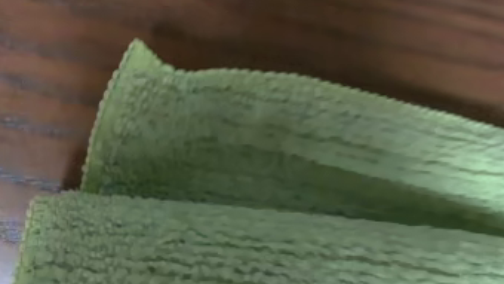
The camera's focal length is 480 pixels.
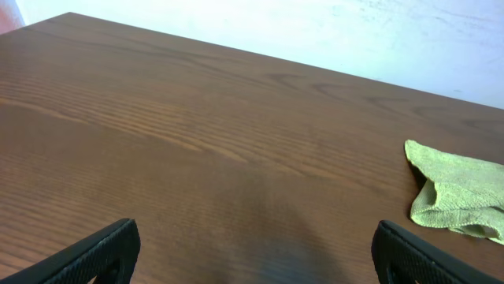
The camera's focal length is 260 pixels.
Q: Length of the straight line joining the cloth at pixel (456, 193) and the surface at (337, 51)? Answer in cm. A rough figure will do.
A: 38 cm
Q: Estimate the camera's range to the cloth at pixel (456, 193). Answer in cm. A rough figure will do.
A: 33 cm
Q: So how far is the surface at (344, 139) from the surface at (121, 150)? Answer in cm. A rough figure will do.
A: 32 cm
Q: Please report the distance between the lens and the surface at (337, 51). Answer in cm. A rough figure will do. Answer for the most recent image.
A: 59 cm
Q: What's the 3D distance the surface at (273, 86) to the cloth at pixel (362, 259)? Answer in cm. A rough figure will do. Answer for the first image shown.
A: 5 cm
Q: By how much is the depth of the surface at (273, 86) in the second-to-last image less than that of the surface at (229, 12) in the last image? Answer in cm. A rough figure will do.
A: 45 cm
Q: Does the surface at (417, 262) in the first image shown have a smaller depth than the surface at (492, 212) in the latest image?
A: yes
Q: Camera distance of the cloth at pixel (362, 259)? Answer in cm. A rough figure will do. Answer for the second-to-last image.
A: 12 cm
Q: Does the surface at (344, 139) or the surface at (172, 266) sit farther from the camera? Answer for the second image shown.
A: the surface at (344, 139)
